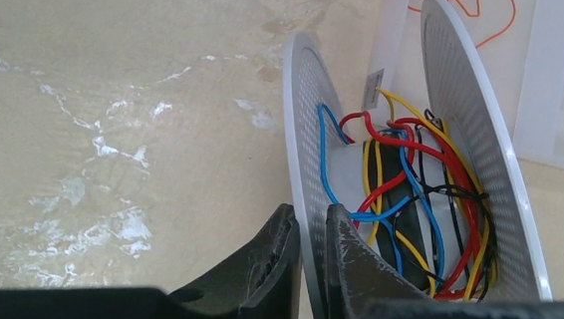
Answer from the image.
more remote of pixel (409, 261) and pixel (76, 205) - Pixel (76, 205).
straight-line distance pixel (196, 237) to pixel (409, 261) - 8 in.
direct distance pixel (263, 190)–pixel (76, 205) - 5 in.
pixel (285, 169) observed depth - 13 in.
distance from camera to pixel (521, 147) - 14 in.
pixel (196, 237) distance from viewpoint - 13 in.
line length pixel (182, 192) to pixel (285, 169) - 3 in.
